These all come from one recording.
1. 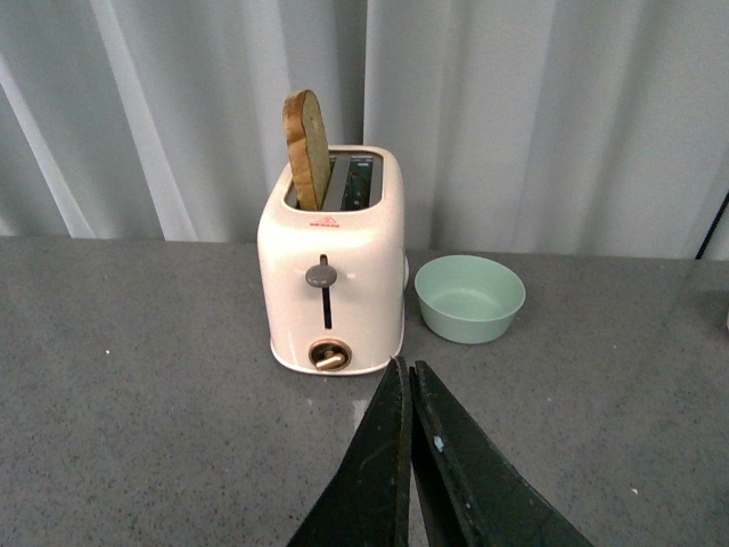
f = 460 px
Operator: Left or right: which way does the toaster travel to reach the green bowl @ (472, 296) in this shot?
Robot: right
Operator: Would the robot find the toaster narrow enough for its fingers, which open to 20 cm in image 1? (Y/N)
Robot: Y
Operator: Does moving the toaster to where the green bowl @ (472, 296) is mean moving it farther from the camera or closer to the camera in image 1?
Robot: farther
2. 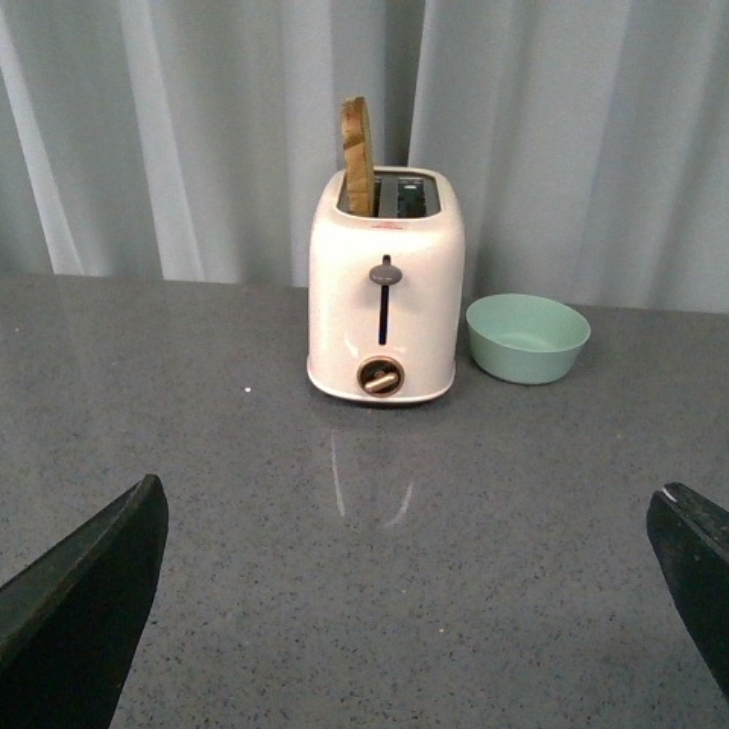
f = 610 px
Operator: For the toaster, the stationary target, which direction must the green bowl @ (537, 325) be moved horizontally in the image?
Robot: left
